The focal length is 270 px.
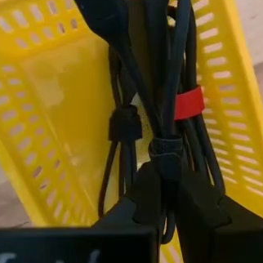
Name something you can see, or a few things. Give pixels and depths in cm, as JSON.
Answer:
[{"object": "yellow basket", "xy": [3, 104], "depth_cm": 11.5}]

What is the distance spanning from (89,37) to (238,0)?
10.0cm

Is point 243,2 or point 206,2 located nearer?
point 206,2

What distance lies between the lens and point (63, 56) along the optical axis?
15.2cm

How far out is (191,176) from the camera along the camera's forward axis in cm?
9.0

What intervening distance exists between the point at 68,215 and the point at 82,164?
0.118 ft

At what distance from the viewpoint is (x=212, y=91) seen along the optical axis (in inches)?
5.49

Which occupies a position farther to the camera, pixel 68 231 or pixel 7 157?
pixel 7 157

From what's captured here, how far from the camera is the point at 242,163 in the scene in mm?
142

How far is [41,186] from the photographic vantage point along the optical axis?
0.388ft

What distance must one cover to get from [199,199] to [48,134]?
104 millimetres

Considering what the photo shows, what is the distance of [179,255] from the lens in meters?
0.19

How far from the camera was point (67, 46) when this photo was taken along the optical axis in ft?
0.50

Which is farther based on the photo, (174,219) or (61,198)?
(61,198)

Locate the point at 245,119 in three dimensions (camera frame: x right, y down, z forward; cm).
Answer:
(5.6, -0.6, 12.6)

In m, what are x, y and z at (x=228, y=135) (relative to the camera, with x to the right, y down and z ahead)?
(0.053, 0.002, 0.143)

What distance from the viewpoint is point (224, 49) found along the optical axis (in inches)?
4.68
